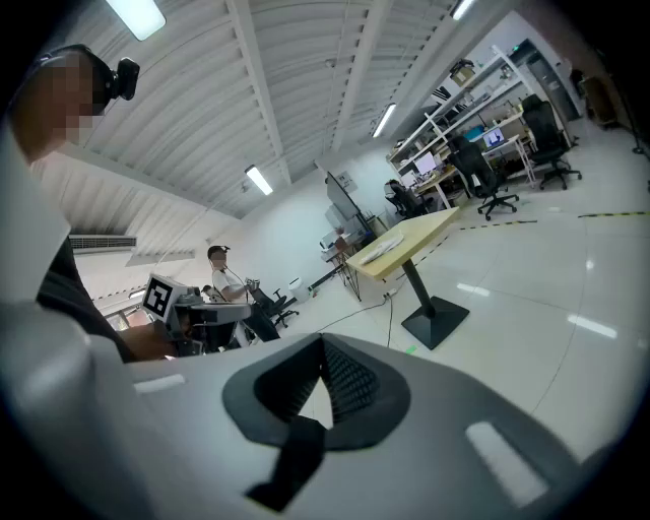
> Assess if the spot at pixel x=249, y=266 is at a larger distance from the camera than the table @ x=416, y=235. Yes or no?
Yes.
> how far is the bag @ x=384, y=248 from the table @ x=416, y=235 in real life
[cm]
18.2 centimeters.
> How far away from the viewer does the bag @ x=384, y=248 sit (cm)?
78.0 centimeters.
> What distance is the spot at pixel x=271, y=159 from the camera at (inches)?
104.6 inches.
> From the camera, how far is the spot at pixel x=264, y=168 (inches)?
102.3 inches.
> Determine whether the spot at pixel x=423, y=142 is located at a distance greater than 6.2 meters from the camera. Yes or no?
No.
